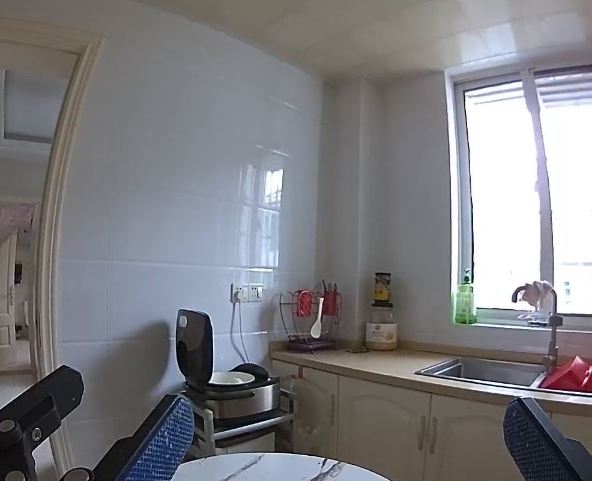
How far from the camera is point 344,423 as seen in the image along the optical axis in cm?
132.5

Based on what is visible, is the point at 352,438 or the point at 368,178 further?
the point at 368,178

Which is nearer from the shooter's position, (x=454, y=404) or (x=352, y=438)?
(x=454, y=404)

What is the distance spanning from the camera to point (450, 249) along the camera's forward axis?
66.30 inches

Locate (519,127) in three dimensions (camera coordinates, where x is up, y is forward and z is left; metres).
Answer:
(0.634, 1.612, -1.125)

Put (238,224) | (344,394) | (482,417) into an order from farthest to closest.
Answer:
(238,224) → (344,394) → (482,417)

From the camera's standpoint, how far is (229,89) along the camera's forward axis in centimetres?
169.0

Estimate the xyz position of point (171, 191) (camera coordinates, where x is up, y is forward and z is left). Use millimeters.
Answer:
(210, 1445, 509)

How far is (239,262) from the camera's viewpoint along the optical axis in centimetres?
163.8

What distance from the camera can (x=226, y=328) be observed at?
1541 millimetres

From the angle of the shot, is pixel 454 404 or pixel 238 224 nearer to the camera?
pixel 454 404

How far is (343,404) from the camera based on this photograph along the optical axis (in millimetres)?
1341

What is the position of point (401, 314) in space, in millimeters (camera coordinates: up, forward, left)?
(-376, 1806, -540)

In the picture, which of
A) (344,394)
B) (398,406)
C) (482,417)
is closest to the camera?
(482,417)

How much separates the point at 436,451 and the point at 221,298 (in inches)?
41.38

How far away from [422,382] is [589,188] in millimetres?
1223

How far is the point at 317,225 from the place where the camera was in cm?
201.1

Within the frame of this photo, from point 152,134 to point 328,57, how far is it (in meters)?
1.07

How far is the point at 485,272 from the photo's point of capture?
1635 mm

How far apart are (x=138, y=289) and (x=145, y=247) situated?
0.16 m

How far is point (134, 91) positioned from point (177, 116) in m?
0.23

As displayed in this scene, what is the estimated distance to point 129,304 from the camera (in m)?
1.27

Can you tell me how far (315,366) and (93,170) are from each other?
118.9 cm
